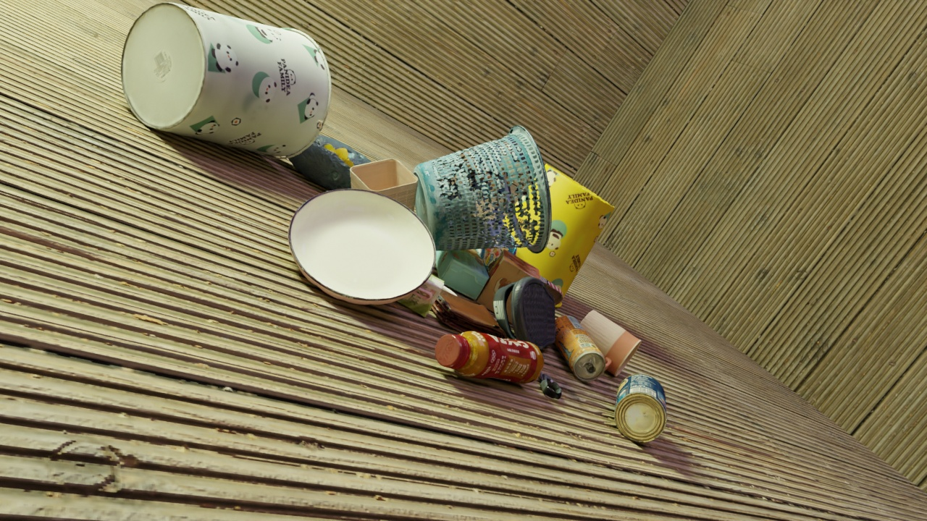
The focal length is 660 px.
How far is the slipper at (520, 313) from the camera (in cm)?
105.8
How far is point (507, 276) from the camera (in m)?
1.15
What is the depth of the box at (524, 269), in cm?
129.4
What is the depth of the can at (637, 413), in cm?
100.8
